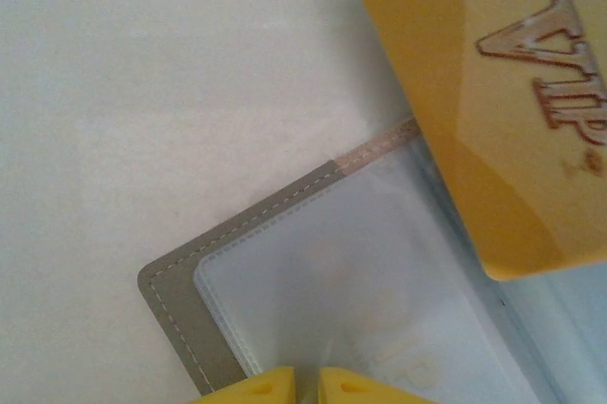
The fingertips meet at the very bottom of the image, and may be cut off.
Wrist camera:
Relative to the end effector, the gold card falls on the right.
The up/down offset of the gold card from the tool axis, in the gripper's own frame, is 6.7cm up.
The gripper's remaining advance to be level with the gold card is 1.0cm.
